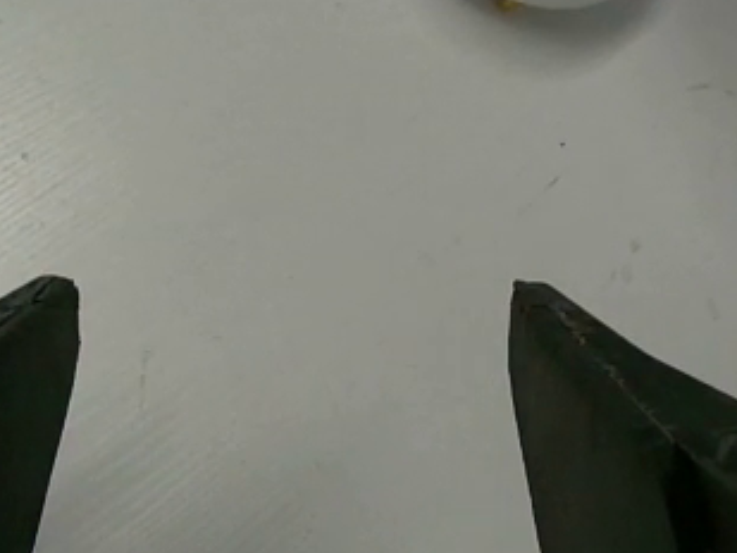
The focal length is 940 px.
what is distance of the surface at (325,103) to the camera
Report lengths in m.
It's 0.387 metres away.
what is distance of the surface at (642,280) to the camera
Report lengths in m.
It's 0.448 metres away.
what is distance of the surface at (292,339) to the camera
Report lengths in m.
It's 0.365 metres away.
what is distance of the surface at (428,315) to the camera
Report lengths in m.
It's 0.393 metres away.
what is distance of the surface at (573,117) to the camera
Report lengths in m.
It's 0.445 metres away.
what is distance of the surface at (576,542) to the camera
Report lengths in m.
It's 0.112 metres away.
